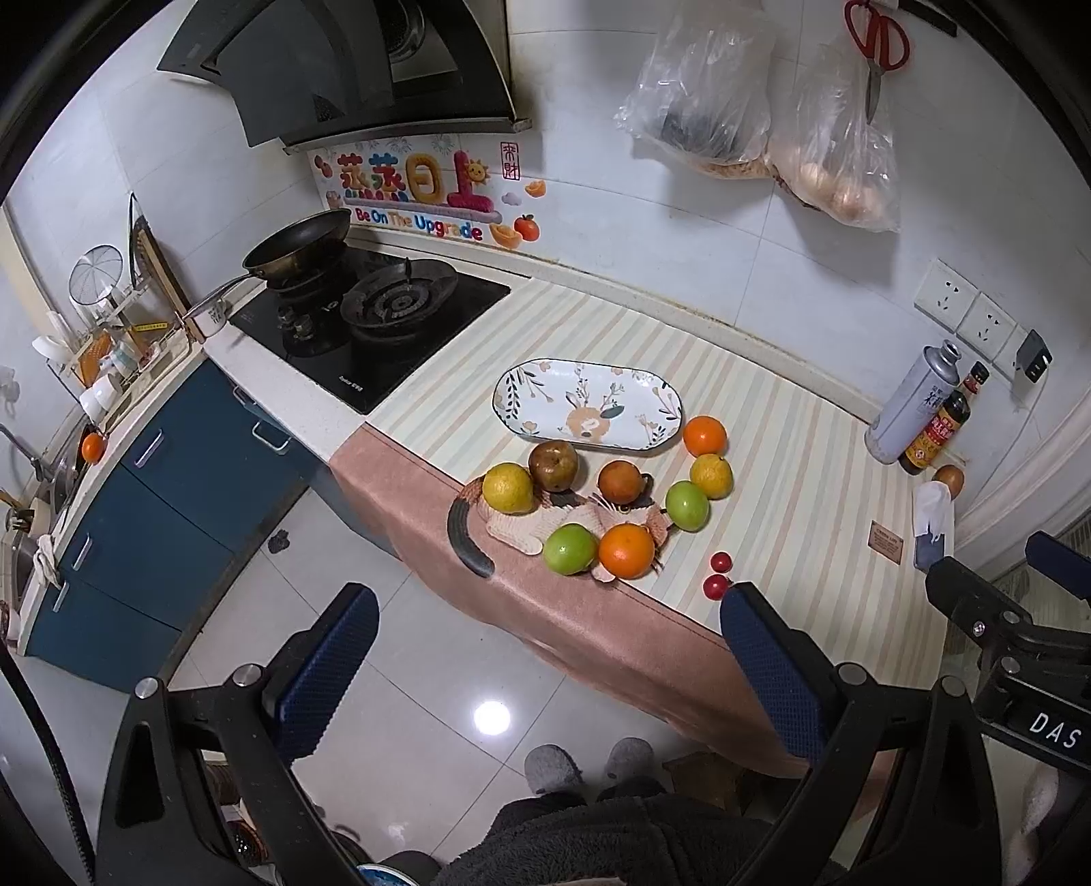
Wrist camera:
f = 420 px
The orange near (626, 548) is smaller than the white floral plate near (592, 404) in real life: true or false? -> True.
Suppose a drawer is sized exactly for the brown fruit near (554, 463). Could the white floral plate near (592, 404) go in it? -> No.
